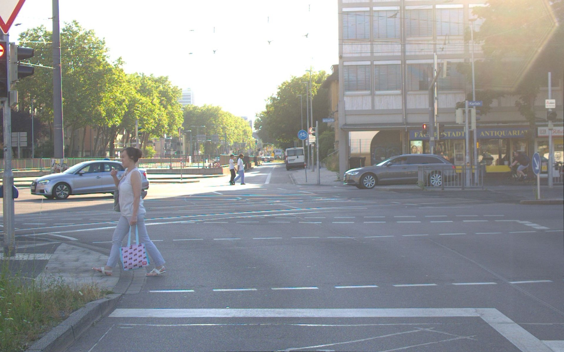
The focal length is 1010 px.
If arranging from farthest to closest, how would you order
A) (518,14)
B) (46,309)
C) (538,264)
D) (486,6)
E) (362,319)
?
(486,6)
(518,14)
(538,264)
(362,319)
(46,309)

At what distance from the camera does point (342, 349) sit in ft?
25.6

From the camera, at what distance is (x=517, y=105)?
188 feet

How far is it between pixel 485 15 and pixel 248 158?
15.8 metres

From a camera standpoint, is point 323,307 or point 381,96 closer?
point 323,307

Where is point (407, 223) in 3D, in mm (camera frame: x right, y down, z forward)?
(2704, 1088, 21415)

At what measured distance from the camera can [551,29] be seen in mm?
50332

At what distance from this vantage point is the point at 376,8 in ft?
190

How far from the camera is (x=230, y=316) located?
374 inches

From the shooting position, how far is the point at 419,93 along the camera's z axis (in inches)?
2276

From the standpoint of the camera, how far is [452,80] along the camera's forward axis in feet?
189

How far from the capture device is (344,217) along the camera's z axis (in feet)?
76.7

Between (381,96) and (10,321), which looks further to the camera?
(381,96)

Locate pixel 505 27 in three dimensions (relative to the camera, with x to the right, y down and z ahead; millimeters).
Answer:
(11303, -7261, 50535)

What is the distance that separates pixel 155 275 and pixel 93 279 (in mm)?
772

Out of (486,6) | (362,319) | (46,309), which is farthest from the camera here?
(486,6)

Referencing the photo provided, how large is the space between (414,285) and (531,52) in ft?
143

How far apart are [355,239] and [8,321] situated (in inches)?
420

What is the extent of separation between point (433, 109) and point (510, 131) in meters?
4.67

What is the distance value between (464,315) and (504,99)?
49440 millimetres

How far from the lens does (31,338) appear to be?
7.70 meters

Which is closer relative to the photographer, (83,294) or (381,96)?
(83,294)

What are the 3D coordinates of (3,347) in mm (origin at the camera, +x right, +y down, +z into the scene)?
(-1888, 1183, 6857)
